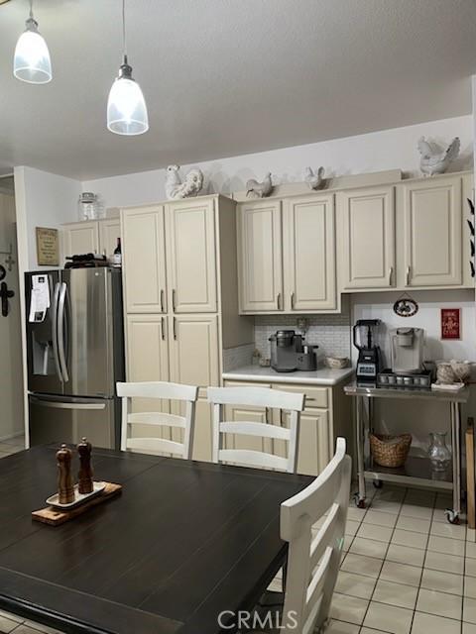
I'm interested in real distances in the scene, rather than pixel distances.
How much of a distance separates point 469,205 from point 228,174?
78.0 inches

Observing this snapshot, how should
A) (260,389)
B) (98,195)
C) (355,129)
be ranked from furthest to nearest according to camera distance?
(98,195) → (355,129) → (260,389)

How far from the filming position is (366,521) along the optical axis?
2896 mm

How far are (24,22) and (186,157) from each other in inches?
79.5

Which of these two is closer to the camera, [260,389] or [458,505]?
[260,389]

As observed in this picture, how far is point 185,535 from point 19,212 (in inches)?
150

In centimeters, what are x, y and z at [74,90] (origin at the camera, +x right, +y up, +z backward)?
(-95, 132, -274)

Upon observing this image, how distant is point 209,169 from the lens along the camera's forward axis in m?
4.17

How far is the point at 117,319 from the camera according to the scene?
3.88 metres

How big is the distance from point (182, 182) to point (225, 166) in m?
0.45

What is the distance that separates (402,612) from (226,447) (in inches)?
67.2

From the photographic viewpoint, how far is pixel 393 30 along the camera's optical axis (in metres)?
2.20

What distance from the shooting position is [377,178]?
3.49m

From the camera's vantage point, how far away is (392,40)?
228 cm

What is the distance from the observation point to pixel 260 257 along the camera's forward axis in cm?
367

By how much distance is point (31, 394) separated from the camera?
409 centimetres

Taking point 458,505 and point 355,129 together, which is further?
point 355,129

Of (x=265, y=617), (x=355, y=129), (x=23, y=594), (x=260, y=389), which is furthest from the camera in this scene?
(x=355, y=129)

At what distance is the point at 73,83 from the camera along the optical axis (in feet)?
8.71

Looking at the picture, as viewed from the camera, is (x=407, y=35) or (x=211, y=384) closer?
(x=407, y=35)

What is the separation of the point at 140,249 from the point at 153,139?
2.80ft

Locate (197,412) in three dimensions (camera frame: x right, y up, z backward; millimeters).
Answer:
(-310, -738, -3621)

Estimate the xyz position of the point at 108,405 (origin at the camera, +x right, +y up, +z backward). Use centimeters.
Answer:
(-103, -71, -374)
